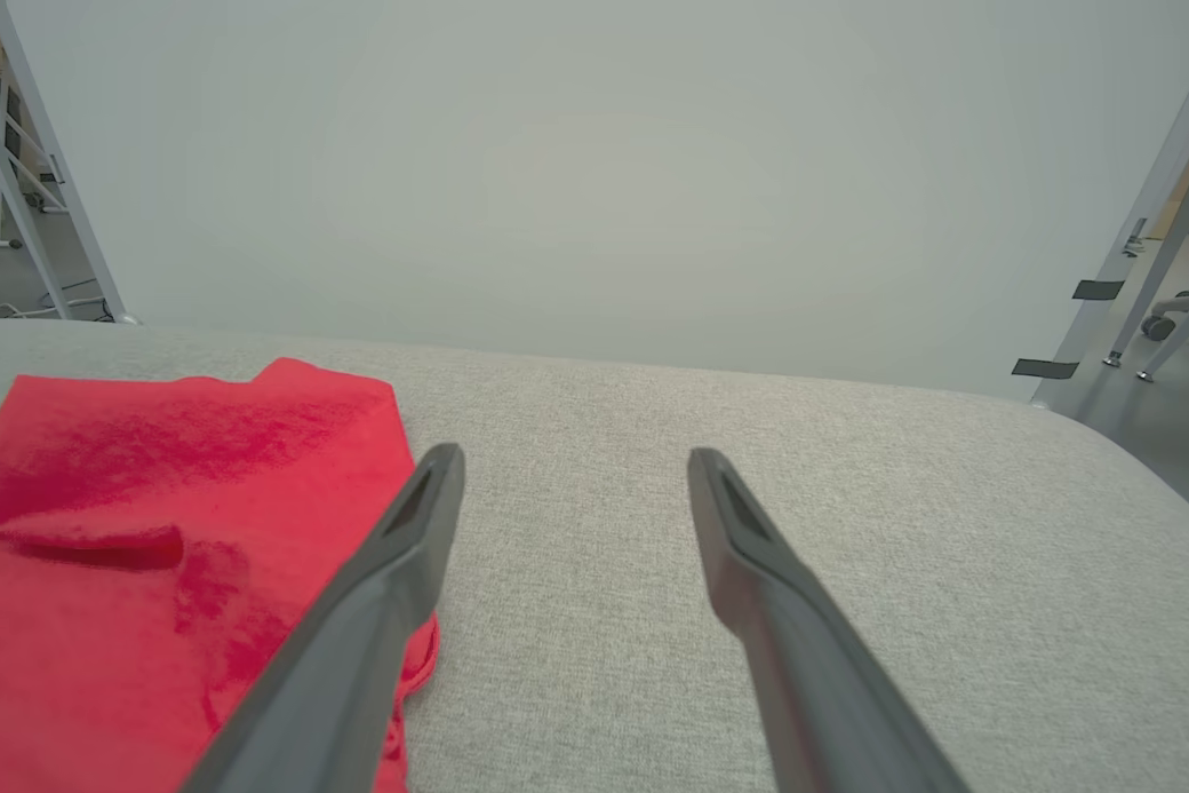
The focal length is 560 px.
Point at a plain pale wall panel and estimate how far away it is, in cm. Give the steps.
Location: (568, 172)
Endpoints: (84, 199), (1134, 199)
Apparent size = 1134 - 84 = 1050 px
True size: about 117.6 cm
Distance from the camera = focal length * true size / apparent size = 560 * 117.6 / 1050 = 62.7 cm
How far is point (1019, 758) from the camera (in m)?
0.187
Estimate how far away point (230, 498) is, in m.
0.251
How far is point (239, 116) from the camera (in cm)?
60.6
